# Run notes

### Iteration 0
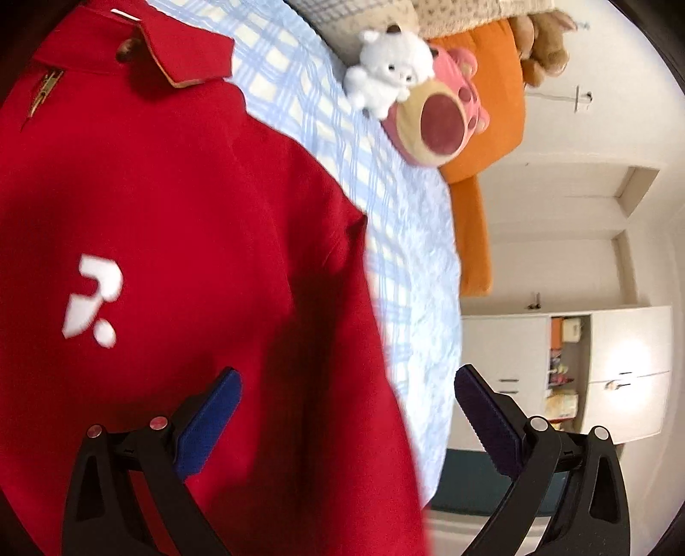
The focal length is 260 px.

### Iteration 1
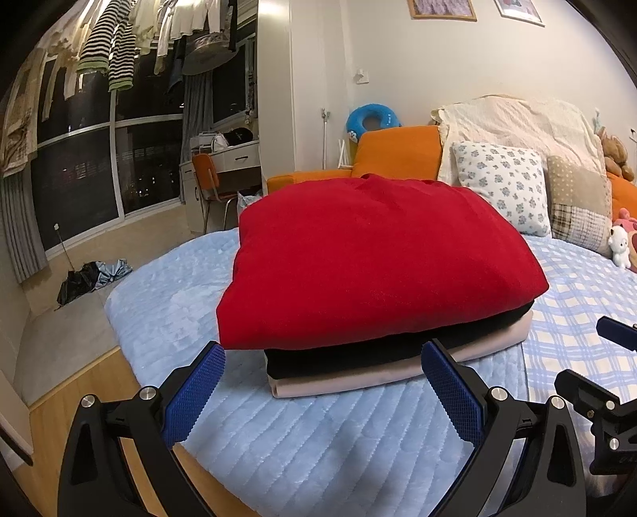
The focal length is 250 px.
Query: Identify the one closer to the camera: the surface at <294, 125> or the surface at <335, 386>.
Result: The surface at <335, 386>.
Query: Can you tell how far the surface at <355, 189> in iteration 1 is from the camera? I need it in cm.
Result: 23.1 cm.
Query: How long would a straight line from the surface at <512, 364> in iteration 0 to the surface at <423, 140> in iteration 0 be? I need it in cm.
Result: 172.5 cm.
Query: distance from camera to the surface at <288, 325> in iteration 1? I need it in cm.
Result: 14.0 cm.
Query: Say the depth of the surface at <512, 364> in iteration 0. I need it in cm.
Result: 155.9 cm.
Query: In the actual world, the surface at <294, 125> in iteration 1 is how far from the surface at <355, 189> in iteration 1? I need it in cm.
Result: 119.8 cm.
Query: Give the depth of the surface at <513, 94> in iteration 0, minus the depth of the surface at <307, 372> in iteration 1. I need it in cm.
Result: 26.8 cm.
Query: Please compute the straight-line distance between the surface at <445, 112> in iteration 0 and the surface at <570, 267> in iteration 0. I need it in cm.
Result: 205.2 cm.
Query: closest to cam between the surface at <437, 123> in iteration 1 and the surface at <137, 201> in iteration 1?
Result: The surface at <437, 123> in iteration 1.
